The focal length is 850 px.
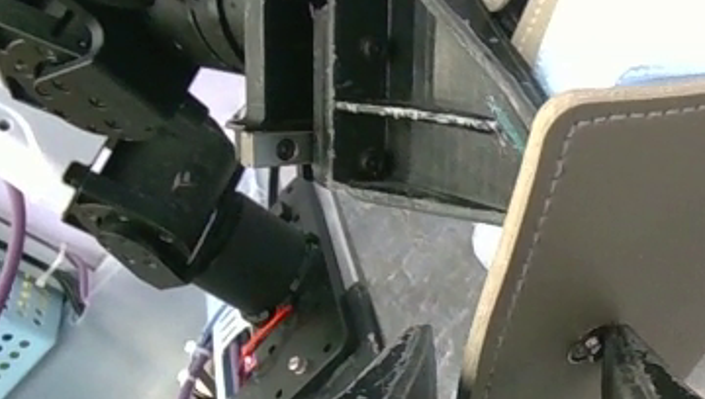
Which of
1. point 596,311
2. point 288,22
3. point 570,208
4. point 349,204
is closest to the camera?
point 570,208

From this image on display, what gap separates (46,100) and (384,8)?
18.5 centimetres

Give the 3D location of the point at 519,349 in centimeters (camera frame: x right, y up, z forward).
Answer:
(2.5, -2.3, 12.6)

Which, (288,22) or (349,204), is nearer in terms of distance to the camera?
(288,22)

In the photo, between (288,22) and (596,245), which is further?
(288,22)

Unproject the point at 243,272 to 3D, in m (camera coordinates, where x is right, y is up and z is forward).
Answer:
(-0.061, -0.044, 0.520)

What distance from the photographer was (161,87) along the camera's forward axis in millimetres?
341

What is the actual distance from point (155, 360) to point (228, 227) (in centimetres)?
19.5

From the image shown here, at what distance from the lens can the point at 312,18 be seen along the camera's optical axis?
0.239 metres

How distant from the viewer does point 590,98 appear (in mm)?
100

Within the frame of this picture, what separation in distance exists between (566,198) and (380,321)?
372 millimetres

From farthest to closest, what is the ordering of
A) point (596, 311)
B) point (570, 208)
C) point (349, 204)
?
point (349, 204) > point (596, 311) > point (570, 208)

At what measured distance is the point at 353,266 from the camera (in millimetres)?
525

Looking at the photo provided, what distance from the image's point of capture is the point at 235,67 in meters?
0.286

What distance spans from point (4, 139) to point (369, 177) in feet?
0.927

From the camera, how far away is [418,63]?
0.218 m

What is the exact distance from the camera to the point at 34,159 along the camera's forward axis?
1.508 feet

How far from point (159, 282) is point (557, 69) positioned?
14.49 inches

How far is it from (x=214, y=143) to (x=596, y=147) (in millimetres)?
404

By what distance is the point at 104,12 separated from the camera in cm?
32.5

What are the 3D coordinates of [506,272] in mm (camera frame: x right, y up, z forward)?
(21, -10, 113)

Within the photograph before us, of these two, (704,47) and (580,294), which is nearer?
(580,294)

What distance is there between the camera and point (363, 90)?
0.227 m
